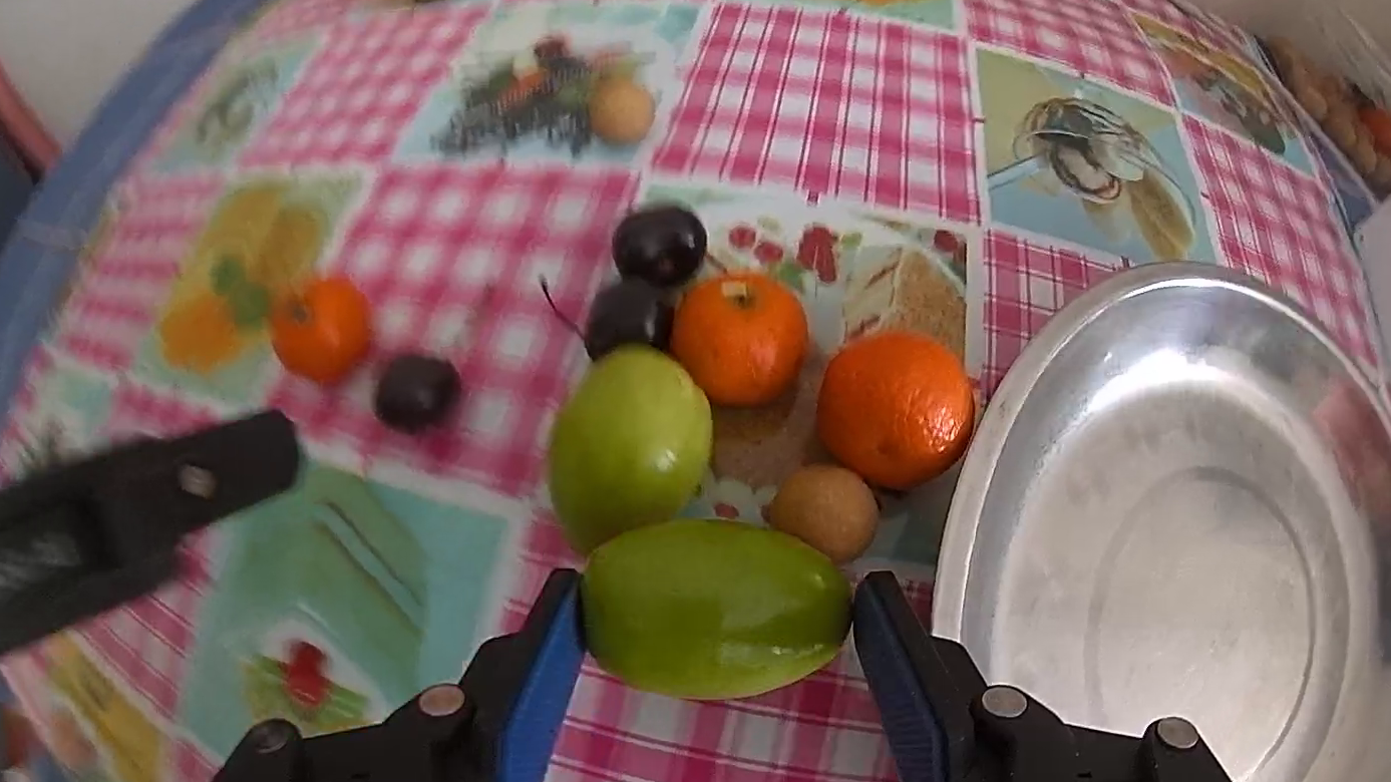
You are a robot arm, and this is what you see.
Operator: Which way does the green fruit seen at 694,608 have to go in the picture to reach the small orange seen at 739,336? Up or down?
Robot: up
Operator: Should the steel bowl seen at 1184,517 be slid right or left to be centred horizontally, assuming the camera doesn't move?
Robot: left
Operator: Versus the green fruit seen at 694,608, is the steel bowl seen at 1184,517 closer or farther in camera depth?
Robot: farther
